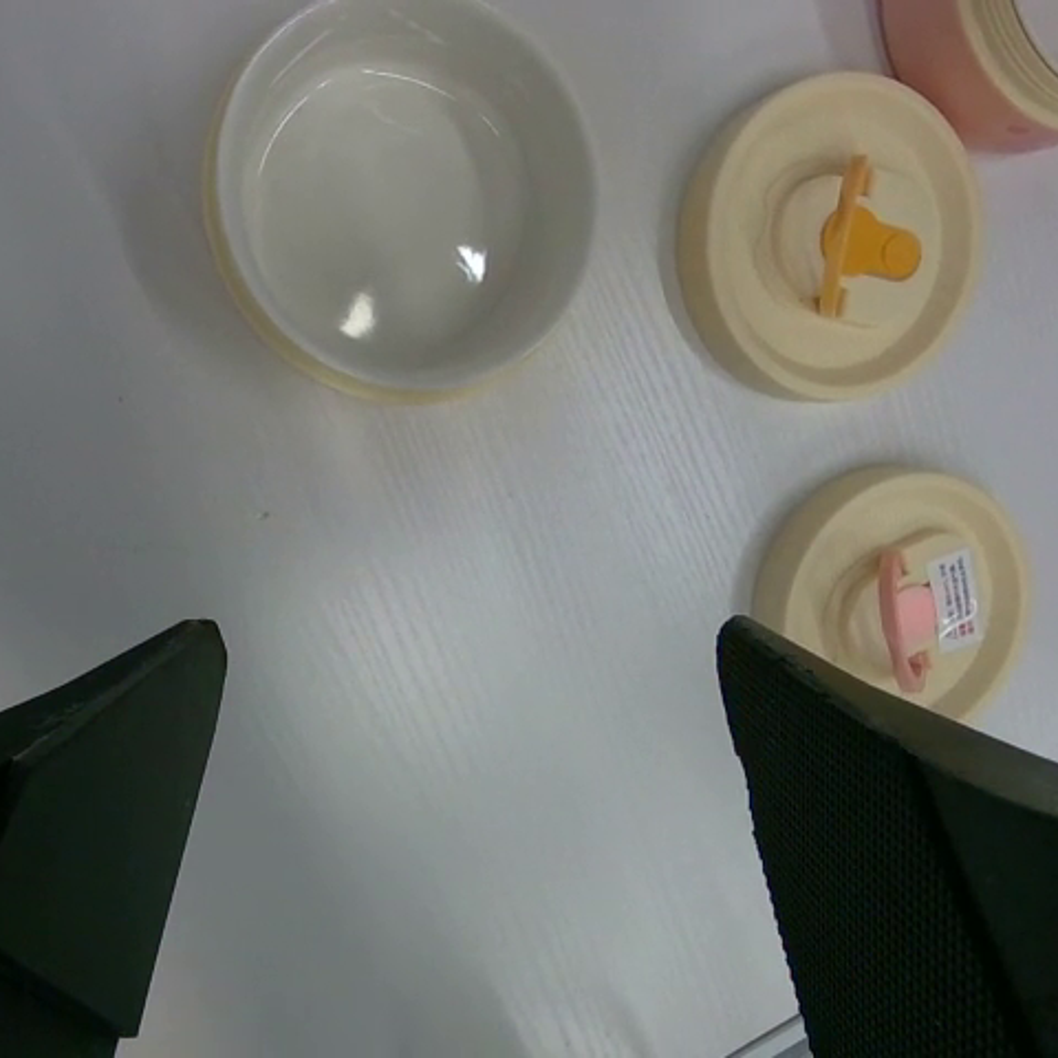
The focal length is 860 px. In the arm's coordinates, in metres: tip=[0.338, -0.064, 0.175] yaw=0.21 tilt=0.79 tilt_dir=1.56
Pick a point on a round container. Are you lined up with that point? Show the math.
Round container: pixel (404, 199)
Spot straight below the gripper: (370, 540)
Error right in the picture ≈ 0.012 m
Error up in the picture ≈ 0.113 m
Picture right, in the arm's axes = (cos(yaw), sin(yaw)) = (cos(0.21), sin(0.21)) = (0.978, 0.208)
Picture up, in the arm's axes = (-sin(yaw), cos(yaw)) = (-0.208, 0.978)
Move = error right × picture right + error up × picture up = 0.012 × (0.978, 0.208) + 0.113 × (-0.208, 0.978) = (-0.012, 0.113) m
Target = tip + move = (0.338, -0.064) + (-0.012, 0.113) = (0.326, 0.049) m
Distance to move = √((-0.012)² + 0.113²) = 0.114 m
Lined up (within 0.02 m)? 0.114 ≥ 0.02, so no
